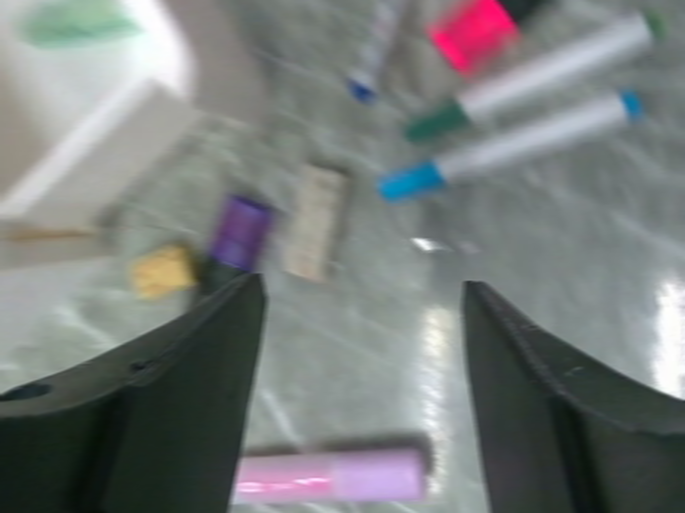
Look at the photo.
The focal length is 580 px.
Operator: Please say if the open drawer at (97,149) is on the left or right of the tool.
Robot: left
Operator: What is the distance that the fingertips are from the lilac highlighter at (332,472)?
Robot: 0.167 m
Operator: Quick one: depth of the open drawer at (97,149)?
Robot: 0.252 m
